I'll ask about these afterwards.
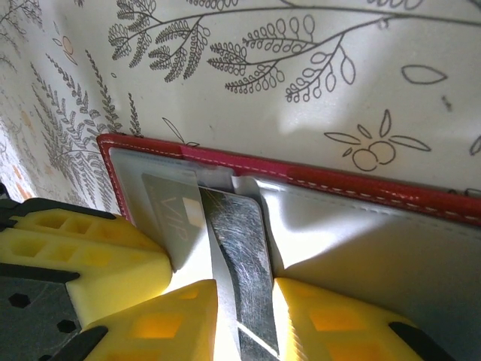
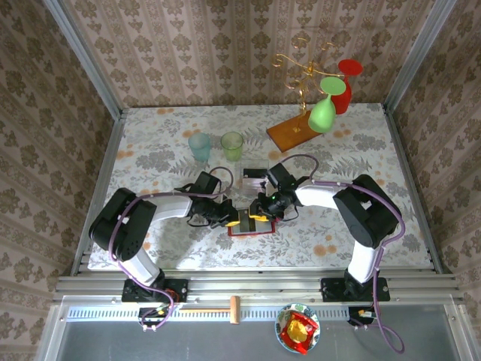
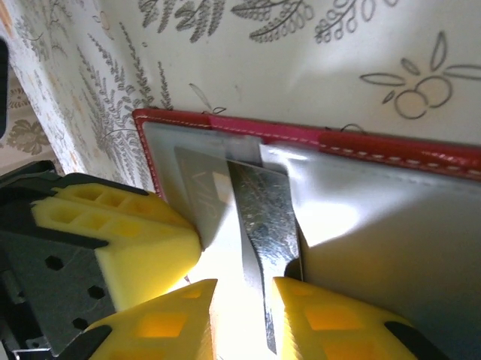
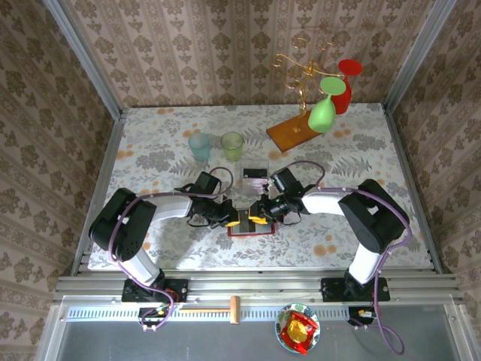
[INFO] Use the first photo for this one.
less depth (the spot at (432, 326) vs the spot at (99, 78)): The spot at (432, 326)
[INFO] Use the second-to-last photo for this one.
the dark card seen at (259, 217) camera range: 3.6 inches
